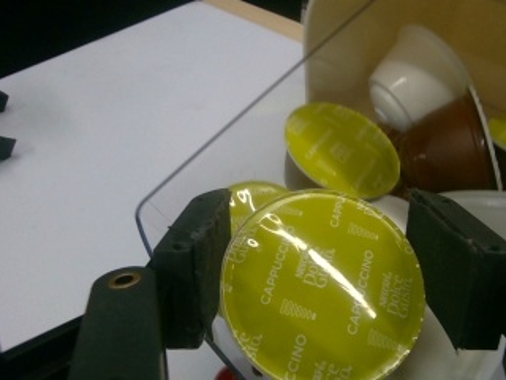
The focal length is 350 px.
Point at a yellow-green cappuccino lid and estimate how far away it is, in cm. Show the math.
Position in the image: (323, 293)
Edges: (222, 284), (422, 284)
Apparent size = 422 - 222 = 200 px
Physical size ≈ 5.1 cm
Depth = focal length · physical size / apparent size = 350 · 5.1 / 200 = 8.9 cm
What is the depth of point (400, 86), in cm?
15.5
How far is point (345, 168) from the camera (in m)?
0.135
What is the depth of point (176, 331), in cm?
7.4
